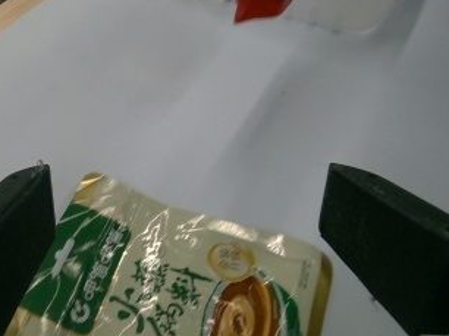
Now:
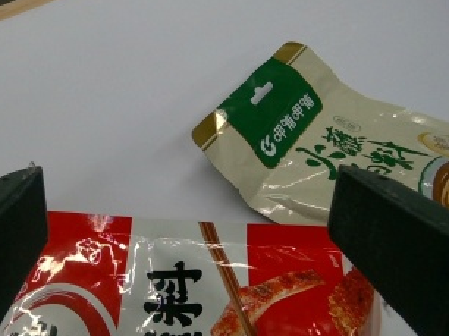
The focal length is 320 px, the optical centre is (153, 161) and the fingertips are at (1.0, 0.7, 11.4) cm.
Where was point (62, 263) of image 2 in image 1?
out of view
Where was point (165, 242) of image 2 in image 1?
out of view
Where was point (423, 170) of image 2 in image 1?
[206, 305]
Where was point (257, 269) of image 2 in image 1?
out of view
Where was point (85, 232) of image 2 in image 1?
out of view
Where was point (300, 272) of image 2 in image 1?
out of view
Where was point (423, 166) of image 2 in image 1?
[207, 298]
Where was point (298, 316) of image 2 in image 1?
out of view
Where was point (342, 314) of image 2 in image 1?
out of view
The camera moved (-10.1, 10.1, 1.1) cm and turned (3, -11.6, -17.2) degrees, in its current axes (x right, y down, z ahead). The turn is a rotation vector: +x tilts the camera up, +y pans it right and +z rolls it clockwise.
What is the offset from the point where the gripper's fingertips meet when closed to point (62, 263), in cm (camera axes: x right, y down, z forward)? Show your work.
In image 1: out of view, so can't triangulate
Depth by eye ≈ 15.6 cm
Right of the camera = (x − centre x) × depth ÷ focal length = (62 − 153) × 15.6 ÷ 320 = -4.4 cm
Down from the camera = (y − centre y) × depth ÷ focal length = (263 − 161) × 15.6 ÷ 320 = 5.0 cm
From the fingertips = (right, down, depth) − fingertips = (-4.4, 5.0, 15.6) − (1.0, 0.7, 11.4) = (-5.4, 4.3, 4.2) cm
Would the fingertips close on that exact spot? no
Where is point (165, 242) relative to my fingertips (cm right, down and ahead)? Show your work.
In image 1: out of view, so can't triangulate
Depth by eye ≈ 15.8 cm
Right of the camera = (x − centre x) × depth ÷ focal length = (165 − 153) × 15.8 ÷ 320 = 0.6 cm
Down from the camera = (y − centre y) × depth ÷ focal length = (242 − 161) × 15.8 ÷ 320 = 4.0 cm
From the fingertips = (right, down, depth) − fingertips = (0.6, 4.0, 15.8) − (1.0, 0.7, 11.4) = (-0.4, 3.3, 4.4) cm
Would the fingertips close on that exact spot? no
